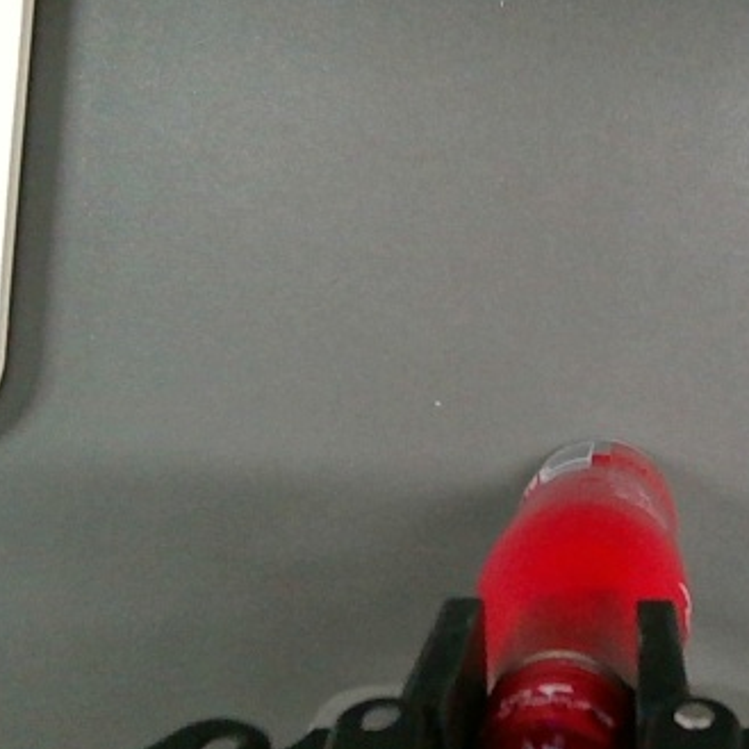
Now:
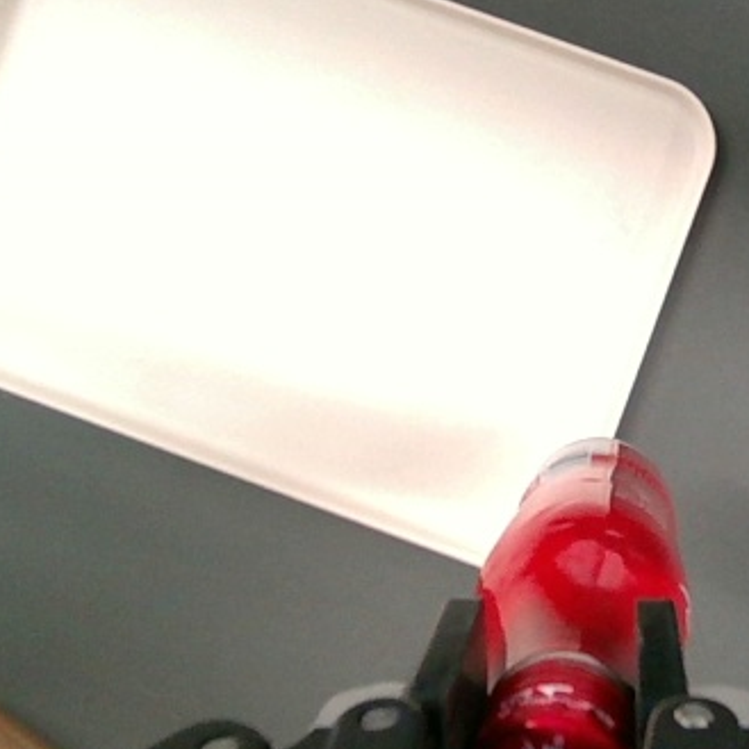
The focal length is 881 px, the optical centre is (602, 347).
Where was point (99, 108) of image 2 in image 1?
out of view
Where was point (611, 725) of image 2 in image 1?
moved
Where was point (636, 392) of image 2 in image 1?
[41, 140]
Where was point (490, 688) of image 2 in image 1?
on the gripper
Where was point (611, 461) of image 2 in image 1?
moved
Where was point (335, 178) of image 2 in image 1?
out of view
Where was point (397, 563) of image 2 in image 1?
out of view
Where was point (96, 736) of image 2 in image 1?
out of view
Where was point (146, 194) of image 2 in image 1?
out of view
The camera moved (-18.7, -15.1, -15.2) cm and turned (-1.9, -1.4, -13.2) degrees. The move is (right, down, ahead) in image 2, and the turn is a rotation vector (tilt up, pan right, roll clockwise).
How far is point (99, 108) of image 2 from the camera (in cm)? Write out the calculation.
In image 1: out of view, so can't triangulate
Estimated depth ~ 46.1 cm
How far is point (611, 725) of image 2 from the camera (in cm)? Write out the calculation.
In image 1: it moved, so can't triangulate
Estimated depth ~ 13.0 cm
